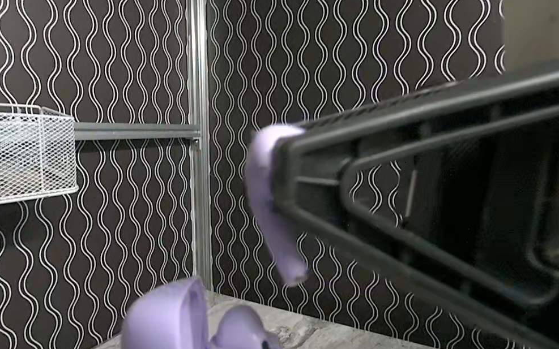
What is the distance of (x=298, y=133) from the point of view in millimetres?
82

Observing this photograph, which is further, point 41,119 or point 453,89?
point 41,119

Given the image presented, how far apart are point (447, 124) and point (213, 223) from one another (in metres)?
0.984

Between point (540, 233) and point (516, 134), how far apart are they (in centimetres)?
2.3

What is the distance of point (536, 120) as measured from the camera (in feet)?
0.280

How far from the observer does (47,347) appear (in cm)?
64.7

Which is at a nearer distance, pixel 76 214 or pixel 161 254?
pixel 76 214

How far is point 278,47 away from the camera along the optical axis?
89.4cm

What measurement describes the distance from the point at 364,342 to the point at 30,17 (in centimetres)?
82.1

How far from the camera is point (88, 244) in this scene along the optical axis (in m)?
0.728

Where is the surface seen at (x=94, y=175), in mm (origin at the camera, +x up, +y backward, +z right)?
(-3, -743, -377)

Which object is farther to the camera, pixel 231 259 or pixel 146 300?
pixel 231 259

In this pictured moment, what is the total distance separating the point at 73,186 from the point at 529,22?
580mm

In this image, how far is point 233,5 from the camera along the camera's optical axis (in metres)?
0.945

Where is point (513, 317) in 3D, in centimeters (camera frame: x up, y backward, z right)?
(-3.0, -8.9, 5.2)

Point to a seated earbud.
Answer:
[242, 331]

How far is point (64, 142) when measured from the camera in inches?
21.68

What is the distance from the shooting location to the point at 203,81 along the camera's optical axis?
0.990 meters

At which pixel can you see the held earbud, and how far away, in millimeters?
[272,209], 77 millimeters
